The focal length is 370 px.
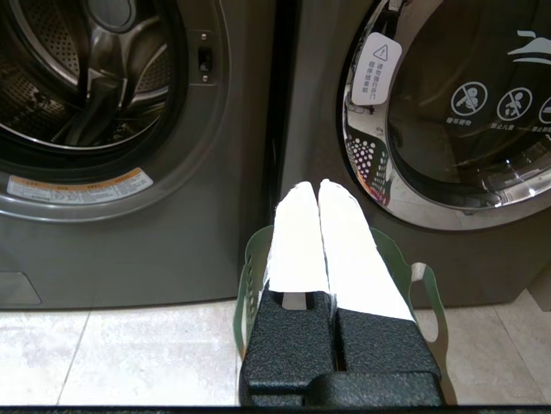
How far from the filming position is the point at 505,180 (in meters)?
0.67

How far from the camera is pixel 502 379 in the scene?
32.42 inches

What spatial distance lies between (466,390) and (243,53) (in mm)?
821

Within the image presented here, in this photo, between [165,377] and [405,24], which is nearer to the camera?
[405,24]

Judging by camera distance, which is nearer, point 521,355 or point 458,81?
point 458,81

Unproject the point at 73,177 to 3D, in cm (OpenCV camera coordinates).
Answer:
(-35.3, -5.2, 65.7)

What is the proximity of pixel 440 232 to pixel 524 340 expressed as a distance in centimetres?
43.8

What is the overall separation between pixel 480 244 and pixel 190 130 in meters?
0.63

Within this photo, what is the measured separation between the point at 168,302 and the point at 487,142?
0.73 meters

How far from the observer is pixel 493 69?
529 mm

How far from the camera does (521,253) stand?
81.4 centimetres

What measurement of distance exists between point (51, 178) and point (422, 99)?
62.7 cm

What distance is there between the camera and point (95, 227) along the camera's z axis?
690mm

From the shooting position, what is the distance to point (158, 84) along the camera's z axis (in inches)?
41.95

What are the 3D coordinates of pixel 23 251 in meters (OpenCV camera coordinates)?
(-0.475, 0.084, 0.710)

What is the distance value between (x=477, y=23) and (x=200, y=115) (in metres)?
0.42

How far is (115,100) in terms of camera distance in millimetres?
1051

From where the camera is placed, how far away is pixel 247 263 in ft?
2.14

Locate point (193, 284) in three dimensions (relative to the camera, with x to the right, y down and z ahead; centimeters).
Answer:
(-18.5, 17.3, 84.1)

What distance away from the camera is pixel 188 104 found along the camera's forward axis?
599 millimetres

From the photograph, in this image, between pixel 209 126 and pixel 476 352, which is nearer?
pixel 209 126
